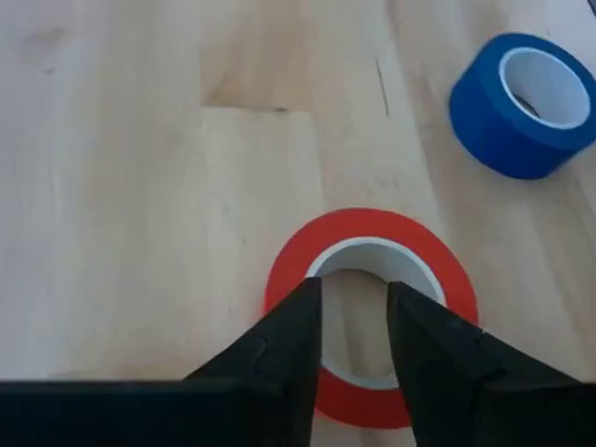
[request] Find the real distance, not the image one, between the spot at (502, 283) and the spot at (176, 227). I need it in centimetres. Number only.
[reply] 12.0
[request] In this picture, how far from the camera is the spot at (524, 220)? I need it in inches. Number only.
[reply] 6.4
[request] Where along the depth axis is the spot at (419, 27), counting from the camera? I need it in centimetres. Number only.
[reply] 19.4
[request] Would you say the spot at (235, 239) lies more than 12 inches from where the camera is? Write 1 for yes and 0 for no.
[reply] 0
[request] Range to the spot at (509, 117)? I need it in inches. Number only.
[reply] 6.0
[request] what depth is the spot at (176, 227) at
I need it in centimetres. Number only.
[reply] 13.5
